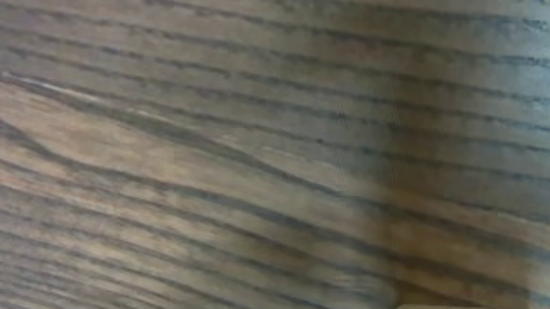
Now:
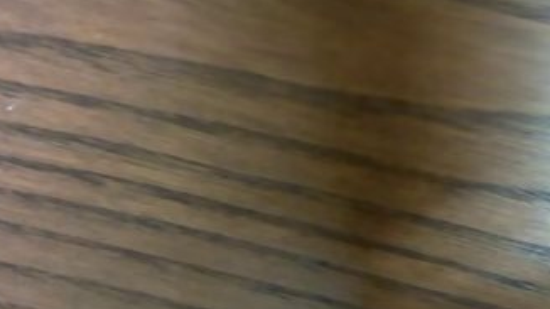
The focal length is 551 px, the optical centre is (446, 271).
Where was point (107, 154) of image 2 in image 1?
out of view
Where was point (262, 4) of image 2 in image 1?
out of view
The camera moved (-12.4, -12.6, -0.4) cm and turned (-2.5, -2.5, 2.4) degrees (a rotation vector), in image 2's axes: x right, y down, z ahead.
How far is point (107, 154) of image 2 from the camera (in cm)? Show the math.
Match in image 1: out of view, so can't triangulate
Estimated depth: about 9.6 cm
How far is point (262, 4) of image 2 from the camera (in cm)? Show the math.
Match in image 1: out of view, so can't triangulate
Estimated depth: about 8.7 cm
